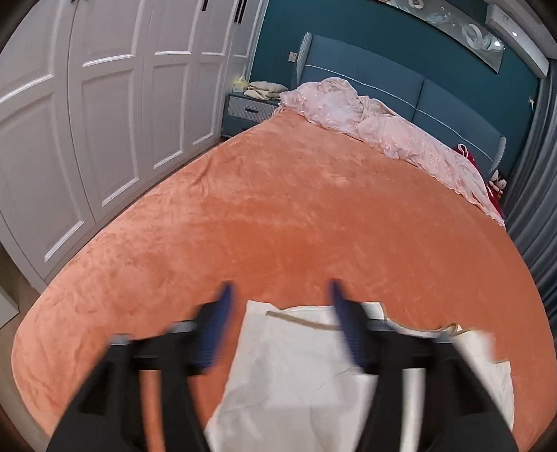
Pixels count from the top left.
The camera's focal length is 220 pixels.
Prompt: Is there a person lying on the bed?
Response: No

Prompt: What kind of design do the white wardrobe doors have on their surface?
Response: Raised rectangular panels

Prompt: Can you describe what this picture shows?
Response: A bedroom with a large orange-covered bed, a cream garment laid out in front of blurry dark gripper parts, a crumpled pink cover by the blue headboard, and white wardrobe doors on the left.

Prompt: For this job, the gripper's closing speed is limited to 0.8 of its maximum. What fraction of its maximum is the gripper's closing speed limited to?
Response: The gripper's closing speed is limited to 0.8 of its maximum.

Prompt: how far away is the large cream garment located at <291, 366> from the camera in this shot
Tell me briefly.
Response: Around 218 millimetres.

